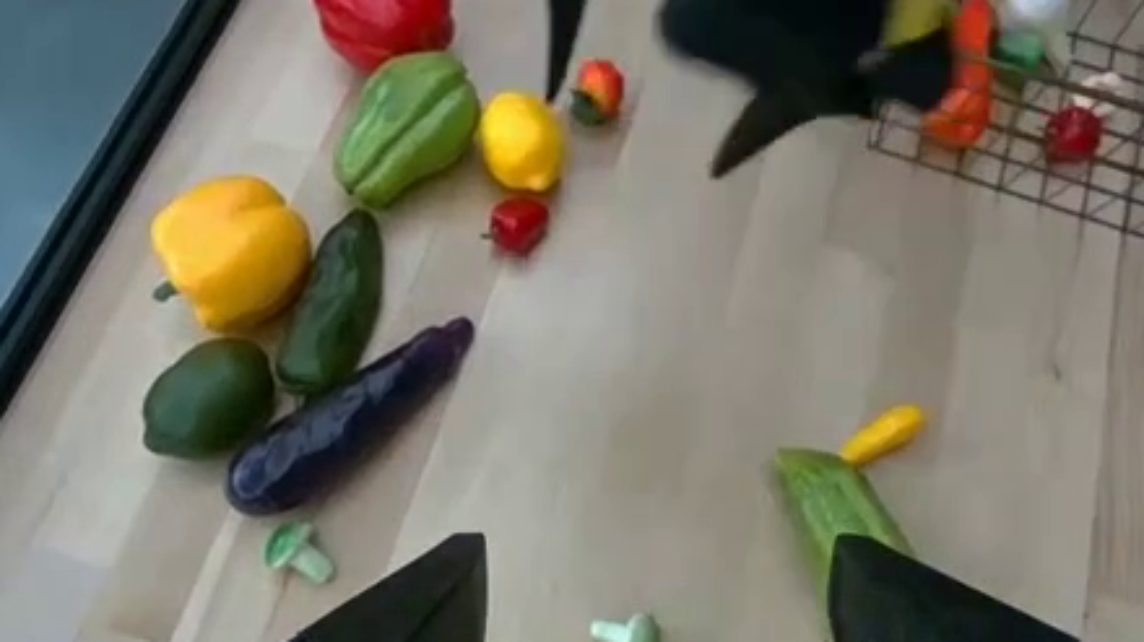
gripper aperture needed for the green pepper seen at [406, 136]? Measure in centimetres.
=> ~6.7 cm
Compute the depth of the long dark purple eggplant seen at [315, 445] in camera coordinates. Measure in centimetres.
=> ~44.2 cm
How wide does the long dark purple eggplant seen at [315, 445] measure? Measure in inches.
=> ~1.5 in
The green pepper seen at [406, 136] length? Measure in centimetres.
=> ~9.6 cm
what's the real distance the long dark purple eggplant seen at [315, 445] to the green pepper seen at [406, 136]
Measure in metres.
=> ~0.196 m
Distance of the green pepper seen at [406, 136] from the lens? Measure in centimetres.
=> ~50.2 cm
